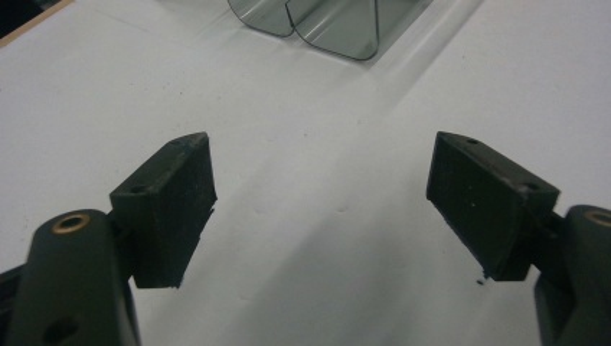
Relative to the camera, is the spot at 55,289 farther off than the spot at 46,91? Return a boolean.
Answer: False
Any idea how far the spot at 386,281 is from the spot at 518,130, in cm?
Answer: 8.5 centimetres.
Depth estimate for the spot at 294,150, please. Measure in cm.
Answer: 15.2 centimetres.
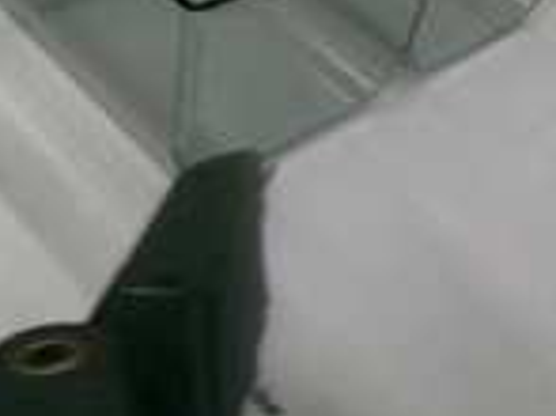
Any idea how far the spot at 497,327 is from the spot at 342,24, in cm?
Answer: 6.1 centimetres.
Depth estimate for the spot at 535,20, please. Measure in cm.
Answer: 21.2 centimetres.
